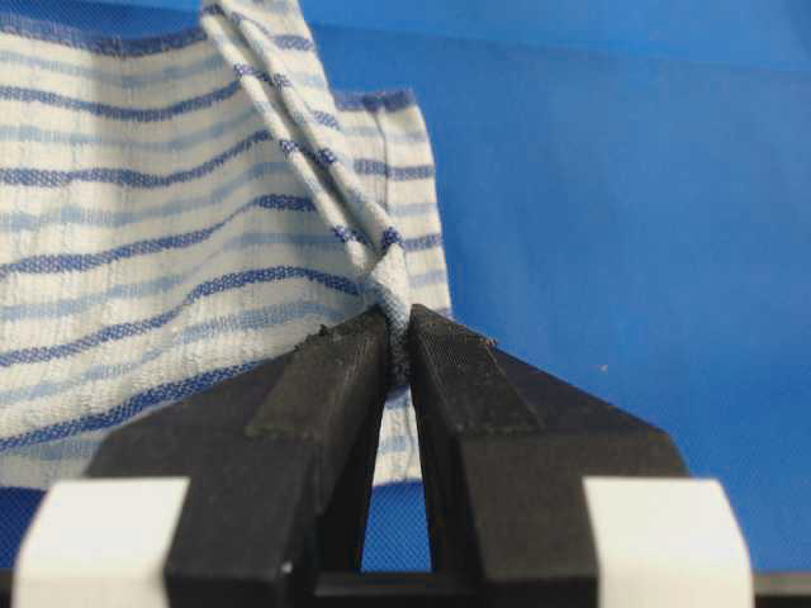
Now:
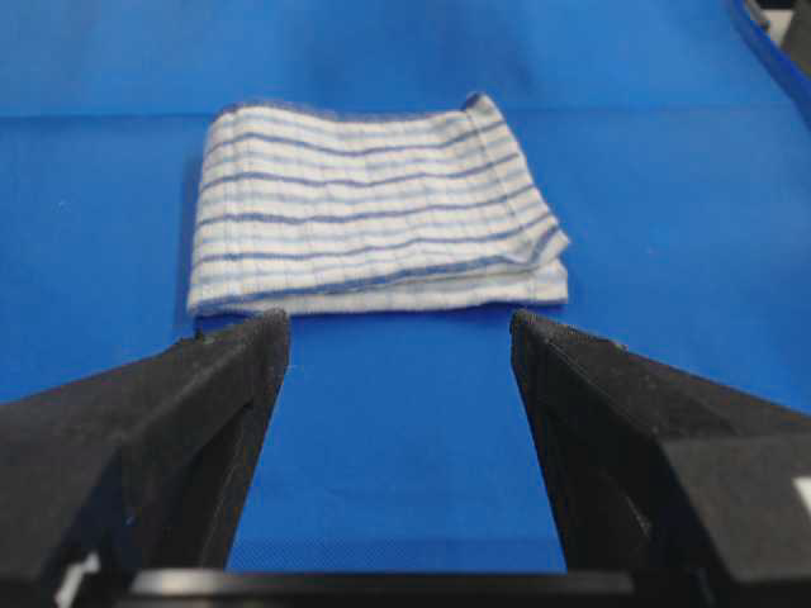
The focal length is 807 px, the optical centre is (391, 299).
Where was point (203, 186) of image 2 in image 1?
out of view
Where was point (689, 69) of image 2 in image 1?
out of view
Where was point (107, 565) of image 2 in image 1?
on the gripper
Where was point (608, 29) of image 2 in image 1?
out of view
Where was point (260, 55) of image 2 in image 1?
out of view
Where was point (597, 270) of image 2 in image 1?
hidden
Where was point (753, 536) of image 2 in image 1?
on the gripper
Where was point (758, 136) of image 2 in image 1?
[796, 136]
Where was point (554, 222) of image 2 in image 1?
hidden
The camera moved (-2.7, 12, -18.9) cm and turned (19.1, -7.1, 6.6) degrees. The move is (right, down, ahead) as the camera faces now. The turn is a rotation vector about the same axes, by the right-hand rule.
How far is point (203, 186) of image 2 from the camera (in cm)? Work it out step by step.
In image 1: out of view, so can't triangulate
Estimated depth ~ 41.4 cm
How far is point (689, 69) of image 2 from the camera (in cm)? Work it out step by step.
In image 1: out of view, so can't triangulate
Estimated depth ~ 54.7 cm
